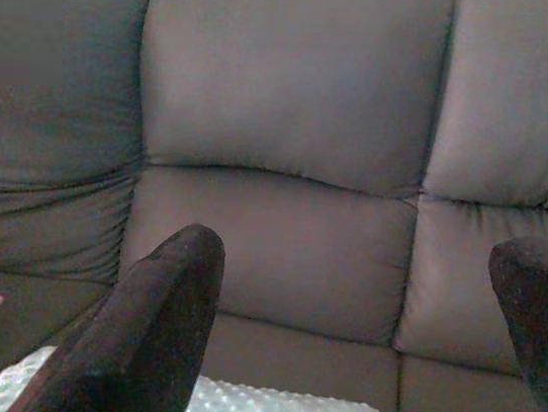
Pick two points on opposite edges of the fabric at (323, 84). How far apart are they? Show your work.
True size ≈ 49.4 cm
Endpoints: (143, 70), (435, 93)
Apparent size = sqrt((435 - 143)^2 + (93 - 70)^2) = 293 px
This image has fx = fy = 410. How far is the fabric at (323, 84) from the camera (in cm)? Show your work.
Depth = focal length * true size / apparent size = 410 * 49.4 / 293 = 69.1 cm
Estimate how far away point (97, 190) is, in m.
0.76
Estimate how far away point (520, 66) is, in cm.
58.4
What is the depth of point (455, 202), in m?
0.68
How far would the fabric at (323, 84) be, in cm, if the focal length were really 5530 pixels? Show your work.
Depth = focal length * true size / apparent size = 5530 * 49.4 / 293 = 932.4 cm
